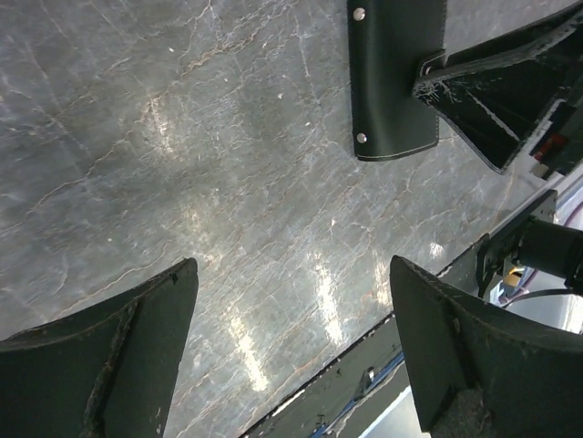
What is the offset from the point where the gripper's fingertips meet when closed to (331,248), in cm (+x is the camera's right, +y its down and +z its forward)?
(2.7, 0.1, 11.3)

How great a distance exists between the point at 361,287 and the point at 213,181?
0.540 ft

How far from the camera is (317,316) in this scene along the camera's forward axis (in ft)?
0.90

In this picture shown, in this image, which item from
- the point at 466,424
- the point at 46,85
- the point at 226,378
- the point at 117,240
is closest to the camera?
the point at 466,424

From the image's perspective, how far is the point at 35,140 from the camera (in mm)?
140

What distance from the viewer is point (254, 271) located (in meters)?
0.23

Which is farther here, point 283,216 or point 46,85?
point 283,216

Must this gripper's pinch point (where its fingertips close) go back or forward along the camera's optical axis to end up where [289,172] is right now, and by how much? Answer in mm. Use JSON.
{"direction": "forward", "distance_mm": 71}

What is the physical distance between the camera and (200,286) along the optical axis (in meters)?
0.20

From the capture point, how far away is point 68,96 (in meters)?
0.14

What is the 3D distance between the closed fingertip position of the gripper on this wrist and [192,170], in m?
0.08

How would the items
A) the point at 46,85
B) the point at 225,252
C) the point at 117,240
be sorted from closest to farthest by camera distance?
the point at 46,85 < the point at 117,240 < the point at 225,252

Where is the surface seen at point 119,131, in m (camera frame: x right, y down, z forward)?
(-0.079, -0.039, 0.158)

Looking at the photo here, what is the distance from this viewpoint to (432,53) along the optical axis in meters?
0.24

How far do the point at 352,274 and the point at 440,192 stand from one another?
12.2 cm

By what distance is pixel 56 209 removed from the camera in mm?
151

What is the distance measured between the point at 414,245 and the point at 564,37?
204mm

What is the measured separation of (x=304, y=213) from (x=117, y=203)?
115mm

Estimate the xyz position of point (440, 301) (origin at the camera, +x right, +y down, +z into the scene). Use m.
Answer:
(0.039, 0.022, 0.096)

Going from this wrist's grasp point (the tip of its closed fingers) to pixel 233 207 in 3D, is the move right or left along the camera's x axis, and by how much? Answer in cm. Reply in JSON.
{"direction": "left", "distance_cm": 3.4}

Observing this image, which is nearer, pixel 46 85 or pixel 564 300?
pixel 46 85

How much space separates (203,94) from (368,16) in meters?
0.11

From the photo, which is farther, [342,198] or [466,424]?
[342,198]

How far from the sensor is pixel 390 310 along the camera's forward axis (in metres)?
0.34

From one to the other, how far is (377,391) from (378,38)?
0.32 m

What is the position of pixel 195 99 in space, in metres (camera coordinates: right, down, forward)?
(-0.050, -0.059, 0.173)

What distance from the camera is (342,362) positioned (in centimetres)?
31.1
